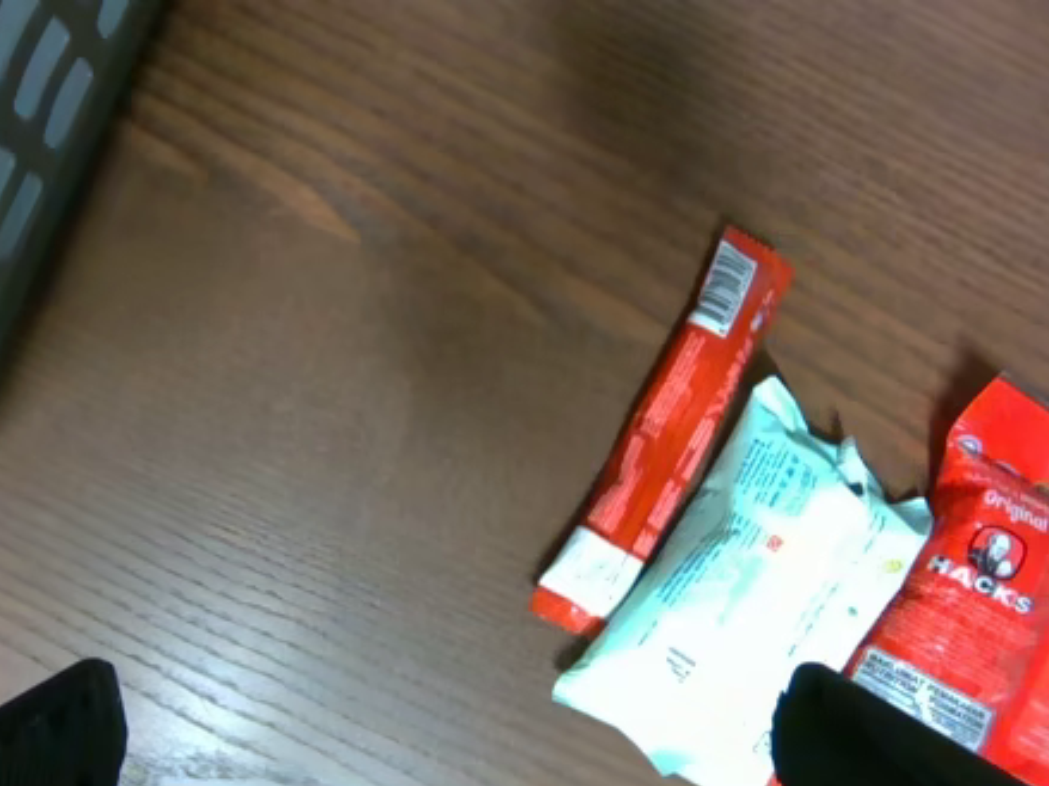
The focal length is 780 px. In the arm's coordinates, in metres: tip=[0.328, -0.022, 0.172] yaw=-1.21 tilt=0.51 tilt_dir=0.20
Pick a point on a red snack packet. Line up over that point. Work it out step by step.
Red snack packet: pixel (1019, 648)
Where the gripper would land: (394, 550)
Gap right in the image ~ 0.207 m
Gap up in the image ~ -0.029 m
Image right, in the arm's axes = (cos(yaw), sin(yaw)) = (cos(-1.21), sin(-1.21)) = (0.353, -0.936)
Image up, in the arm's axes = (-sin(yaw), cos(yaw)) = (0.936, 0.353)
Move = gap right * image right + gap up * image up = 0.207 * (0.353, -0.936) + (-0.029) * (0.936, 0.353) = (0.046, -0.204) m
Target = tip + move = (0.328, -0.022) + (0.046, -0.204) = (0.374, -0.226) m
Distance to move = sqrt(0.046**2 + (-0.204)**2) = 0.209 m
Lined up before moving (within 0.02 m)? 0.209 >= 0.02, so no
